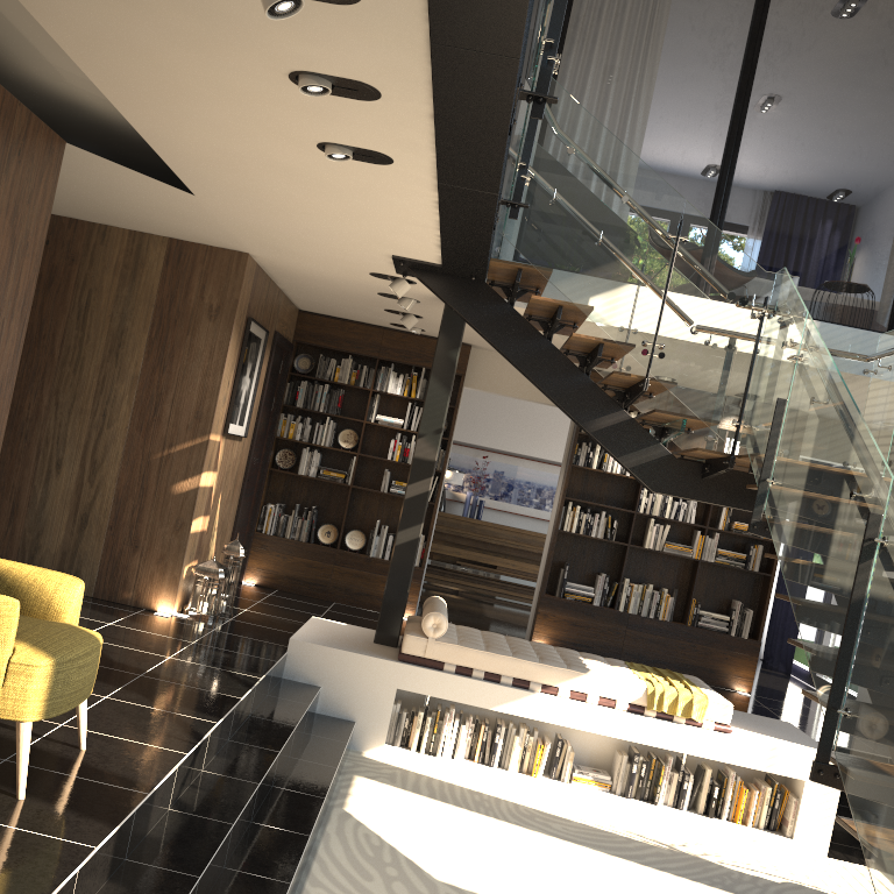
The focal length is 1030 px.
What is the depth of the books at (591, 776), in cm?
711.3
